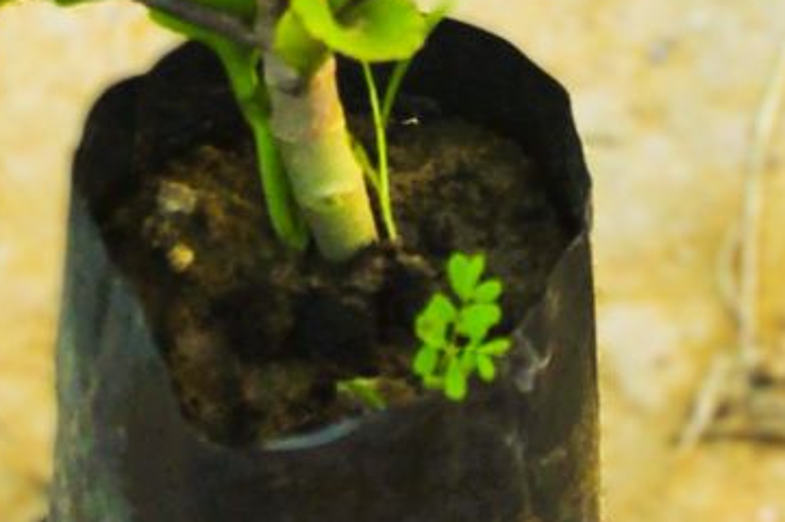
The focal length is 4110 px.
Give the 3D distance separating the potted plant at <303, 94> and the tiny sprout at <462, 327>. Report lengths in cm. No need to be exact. Looks like 6 cm.
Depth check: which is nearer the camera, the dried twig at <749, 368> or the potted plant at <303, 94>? The potted plant, it seems.
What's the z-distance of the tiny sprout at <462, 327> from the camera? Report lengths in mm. 779 mm, roughly.
